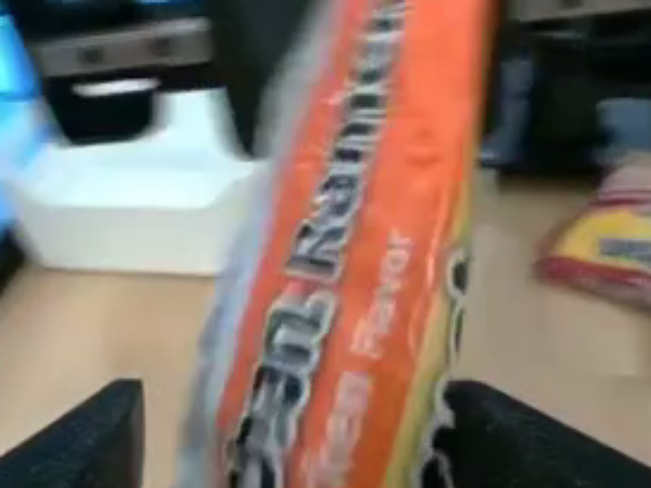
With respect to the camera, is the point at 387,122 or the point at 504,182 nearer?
the point at 387,122

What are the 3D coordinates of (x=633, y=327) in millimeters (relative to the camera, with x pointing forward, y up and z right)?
(439, -46, 163)

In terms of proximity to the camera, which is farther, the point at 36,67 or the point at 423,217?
the point at 36,67

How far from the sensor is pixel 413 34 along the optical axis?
0.362ft

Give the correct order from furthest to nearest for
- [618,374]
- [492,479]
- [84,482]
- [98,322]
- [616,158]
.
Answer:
1. [616,158]
2. [98,322]
3. [618,374]
4. [492,479]
5. [84,482]

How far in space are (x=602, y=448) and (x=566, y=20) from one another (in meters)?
0.149

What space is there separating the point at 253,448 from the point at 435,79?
5.5cm

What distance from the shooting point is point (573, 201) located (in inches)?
21.09

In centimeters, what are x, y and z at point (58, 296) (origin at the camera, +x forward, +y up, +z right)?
(48.5, -3.4, -17.5)

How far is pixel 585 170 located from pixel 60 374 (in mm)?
370

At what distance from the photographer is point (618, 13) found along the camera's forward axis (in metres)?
0.206

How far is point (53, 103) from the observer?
0.216 metres

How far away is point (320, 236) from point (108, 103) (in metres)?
0.141

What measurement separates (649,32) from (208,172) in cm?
38.6

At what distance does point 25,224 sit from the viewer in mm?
481

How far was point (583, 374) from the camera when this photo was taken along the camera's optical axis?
413 millimetres

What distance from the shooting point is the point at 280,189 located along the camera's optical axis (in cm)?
11.2

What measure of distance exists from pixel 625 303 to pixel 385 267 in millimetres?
389

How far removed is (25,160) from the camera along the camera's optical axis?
512mm

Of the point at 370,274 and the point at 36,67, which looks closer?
the point at 370,274

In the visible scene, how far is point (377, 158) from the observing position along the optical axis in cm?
10.6

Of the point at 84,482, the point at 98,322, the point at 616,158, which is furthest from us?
the point at 616,158

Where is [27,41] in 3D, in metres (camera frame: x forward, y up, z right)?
(0.201, 0.055, -0.080)
